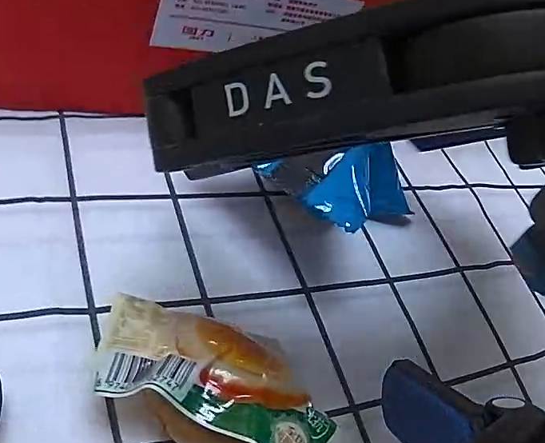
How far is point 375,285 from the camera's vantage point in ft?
0.722

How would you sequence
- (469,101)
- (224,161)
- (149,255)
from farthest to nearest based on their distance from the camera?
(149,255)
(224,161)
(469,101)

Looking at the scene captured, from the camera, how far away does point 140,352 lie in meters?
0.138

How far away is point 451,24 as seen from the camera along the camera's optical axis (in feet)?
0.331

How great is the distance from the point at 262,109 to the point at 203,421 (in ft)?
0.229

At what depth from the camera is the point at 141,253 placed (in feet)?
0.641

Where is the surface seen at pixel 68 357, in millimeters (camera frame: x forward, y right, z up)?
(161, -58, -39)

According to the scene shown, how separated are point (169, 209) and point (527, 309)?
0.155m

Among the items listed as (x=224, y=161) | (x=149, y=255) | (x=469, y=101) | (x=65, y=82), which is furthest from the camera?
(x=65, y=82)

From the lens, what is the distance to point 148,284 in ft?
0.616

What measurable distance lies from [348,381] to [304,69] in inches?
4.48

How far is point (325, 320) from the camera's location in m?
0.202

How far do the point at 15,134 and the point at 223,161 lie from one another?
129 mm

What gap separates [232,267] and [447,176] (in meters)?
0.133

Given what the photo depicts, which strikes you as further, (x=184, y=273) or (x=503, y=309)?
(x=503, y=309)

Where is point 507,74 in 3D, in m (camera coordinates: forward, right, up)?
(0.097, 0.042, 0.025)

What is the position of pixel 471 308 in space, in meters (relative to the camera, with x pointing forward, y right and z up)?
(0.229, 0.080, -0.034)

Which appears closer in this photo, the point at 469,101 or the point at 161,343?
the point at 469,101

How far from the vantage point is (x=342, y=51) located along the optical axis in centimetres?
10.6

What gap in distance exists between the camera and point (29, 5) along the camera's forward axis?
0.185m

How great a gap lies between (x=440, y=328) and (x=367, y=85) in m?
0.137

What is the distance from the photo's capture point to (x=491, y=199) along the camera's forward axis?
28.5 centimetres

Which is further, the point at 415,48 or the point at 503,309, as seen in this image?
the point at 503,309
